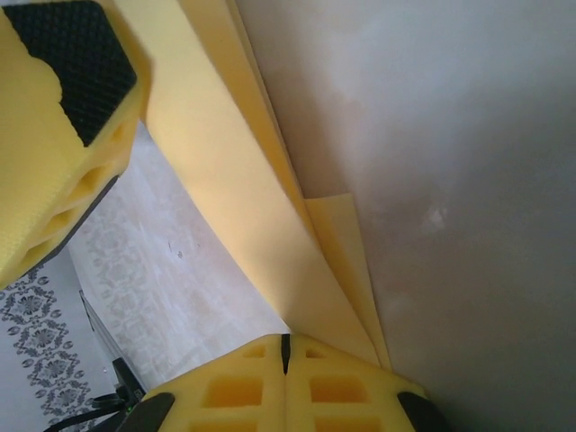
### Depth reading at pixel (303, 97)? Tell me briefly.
From the lens, pixel (303, 97) is about 0.066 meters away.

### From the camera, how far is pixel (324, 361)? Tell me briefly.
Looking through the camera, pixel (324, 361) is about 0.075 meters away.

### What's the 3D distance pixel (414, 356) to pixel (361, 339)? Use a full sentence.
Measured point to point, pixel (414, 356) and pixel (361, 339) are 0.012 meters apart.

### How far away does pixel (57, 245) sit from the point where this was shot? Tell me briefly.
By my estimate, pixel (57, 245) is 0.086 meters from the camera.

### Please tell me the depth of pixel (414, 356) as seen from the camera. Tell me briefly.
Pixel (414, 356) is at a depth of 0.064 meters.

